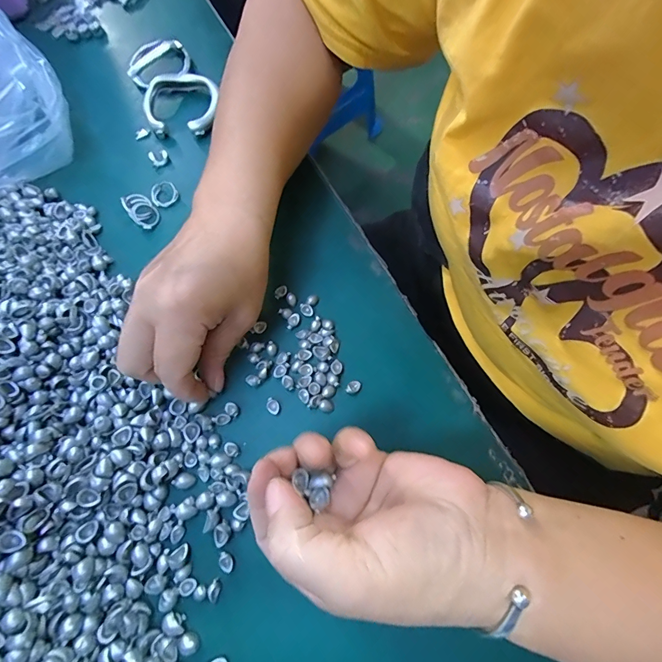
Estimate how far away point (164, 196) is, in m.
0.32
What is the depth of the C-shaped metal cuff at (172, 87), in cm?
34.7
